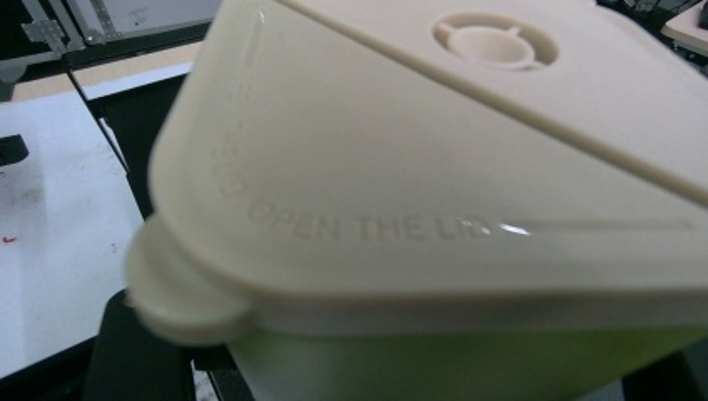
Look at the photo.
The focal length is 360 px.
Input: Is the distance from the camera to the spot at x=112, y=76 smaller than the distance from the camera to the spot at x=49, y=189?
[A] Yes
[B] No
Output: B
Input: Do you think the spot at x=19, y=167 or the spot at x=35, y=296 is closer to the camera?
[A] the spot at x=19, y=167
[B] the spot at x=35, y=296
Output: B
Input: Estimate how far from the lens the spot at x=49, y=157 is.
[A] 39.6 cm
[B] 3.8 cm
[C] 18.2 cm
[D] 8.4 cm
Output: A
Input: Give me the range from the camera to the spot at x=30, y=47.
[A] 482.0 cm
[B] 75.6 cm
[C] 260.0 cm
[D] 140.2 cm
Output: D
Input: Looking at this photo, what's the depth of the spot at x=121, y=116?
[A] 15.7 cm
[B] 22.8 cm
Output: B
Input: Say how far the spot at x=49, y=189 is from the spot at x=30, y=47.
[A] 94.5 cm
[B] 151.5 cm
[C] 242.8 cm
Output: B
